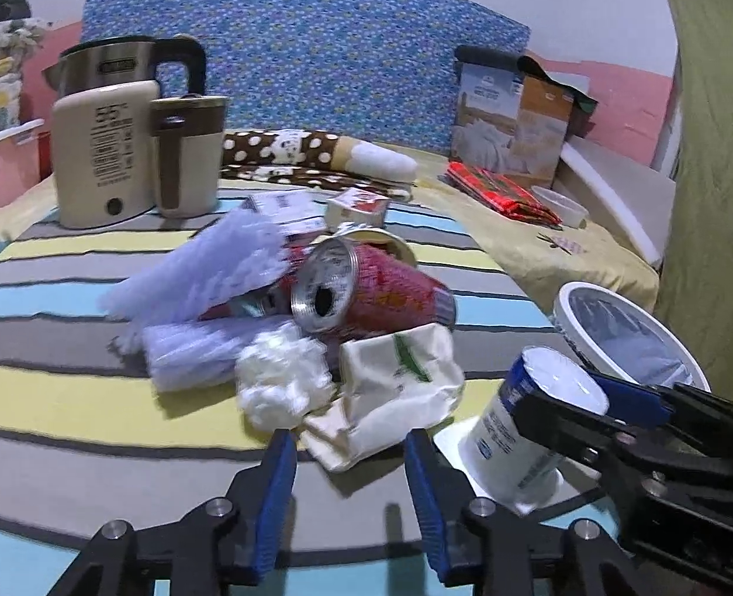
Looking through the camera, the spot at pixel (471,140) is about 137.4 cm away.
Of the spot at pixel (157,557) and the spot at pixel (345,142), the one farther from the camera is the spot at pixel (345,142).
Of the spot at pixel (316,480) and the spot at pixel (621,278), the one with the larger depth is the spot at pixel (621,278).
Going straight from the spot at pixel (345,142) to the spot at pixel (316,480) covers 76.9 cm.
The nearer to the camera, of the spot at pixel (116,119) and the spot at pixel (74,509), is the spot at pixel (74,509).
